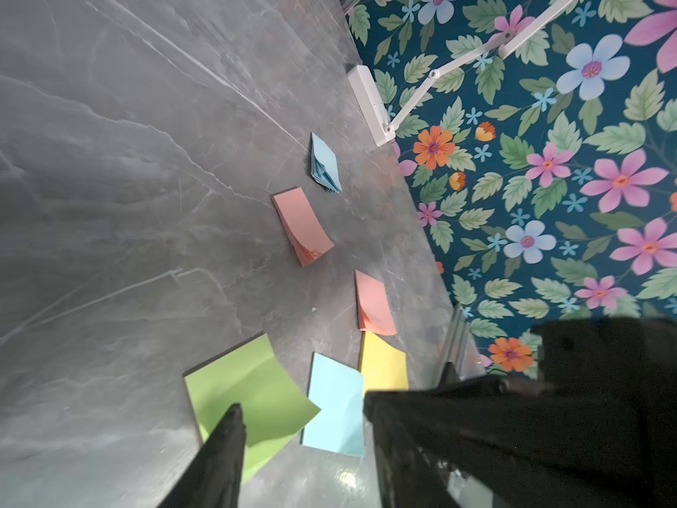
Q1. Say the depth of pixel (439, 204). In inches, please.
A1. That's 28.3 in.

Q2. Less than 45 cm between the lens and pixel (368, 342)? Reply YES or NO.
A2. YES

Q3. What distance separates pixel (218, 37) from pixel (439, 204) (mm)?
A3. approx 575 mm

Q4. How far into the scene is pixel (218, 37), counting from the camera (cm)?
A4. Somewhere near 28.9 cm.

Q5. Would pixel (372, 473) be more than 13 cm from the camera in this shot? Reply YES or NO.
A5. YES

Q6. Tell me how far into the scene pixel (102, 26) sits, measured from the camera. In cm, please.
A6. 19.2 cm from the camera.

